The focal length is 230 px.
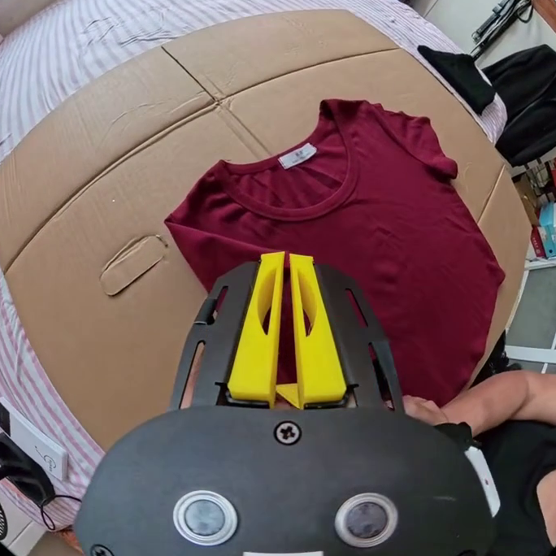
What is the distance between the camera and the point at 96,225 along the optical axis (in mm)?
328

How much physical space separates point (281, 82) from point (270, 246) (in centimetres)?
40.3

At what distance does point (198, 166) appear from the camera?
0.37 meters

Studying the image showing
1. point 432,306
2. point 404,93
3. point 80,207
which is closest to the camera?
point 80,207

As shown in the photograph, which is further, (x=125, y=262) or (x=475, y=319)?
(x=475, y=319)

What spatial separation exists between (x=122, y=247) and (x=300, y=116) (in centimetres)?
43.6

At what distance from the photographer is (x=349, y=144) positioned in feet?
1.34

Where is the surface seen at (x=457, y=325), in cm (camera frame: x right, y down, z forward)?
(41.0, 11.9, 42.7)

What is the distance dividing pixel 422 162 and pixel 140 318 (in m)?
0.67

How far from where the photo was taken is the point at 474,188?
1.560 feet

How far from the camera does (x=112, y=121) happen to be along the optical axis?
0.34 m

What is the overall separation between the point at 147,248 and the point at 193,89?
0.36 m

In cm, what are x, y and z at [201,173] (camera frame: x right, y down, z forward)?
(-13.7, -18.4, 36.8)

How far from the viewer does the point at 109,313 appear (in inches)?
12.74

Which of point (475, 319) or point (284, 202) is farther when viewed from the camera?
point (475, 319)

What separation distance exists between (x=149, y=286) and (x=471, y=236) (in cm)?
72.1

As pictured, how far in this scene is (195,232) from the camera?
1.143 ft

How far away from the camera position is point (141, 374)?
32.5cm

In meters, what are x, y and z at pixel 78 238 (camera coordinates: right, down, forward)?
(-0.366, -0.063, 0.319)

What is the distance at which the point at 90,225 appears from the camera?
0.33 m

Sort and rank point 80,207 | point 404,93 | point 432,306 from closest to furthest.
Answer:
point 80,207, point 432,306, point 404,93

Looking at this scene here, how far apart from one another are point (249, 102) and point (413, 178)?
0.40 m

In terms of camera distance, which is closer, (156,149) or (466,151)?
(156,149)
